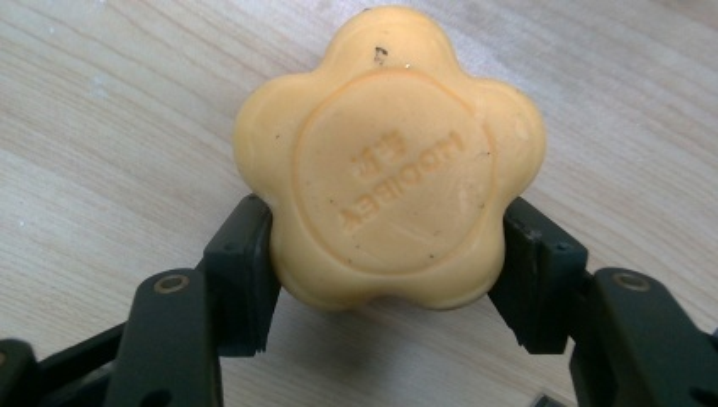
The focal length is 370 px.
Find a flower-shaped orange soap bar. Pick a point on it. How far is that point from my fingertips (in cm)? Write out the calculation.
Where the fingertips would meet: at (387, 224), depth ≈ 11.2 cm
Flower-shaped orange soap bar: at (390, 144), depth ≈ 6.9 cm
Ahead = object depth - fingertip depth = 6.9 - 11.2 = -4.3 cm
Right of the fingertips ≈ -0.3 cm
Down from the fingertips ≈ -1.7 cm
Distance = √(ahead² + right² + down²) = √((-4.3)² + (-0.3)² + (-1.7)²) = 4.6 cm
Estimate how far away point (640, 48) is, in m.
0.10
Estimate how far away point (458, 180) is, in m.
0.07
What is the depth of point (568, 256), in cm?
7.0
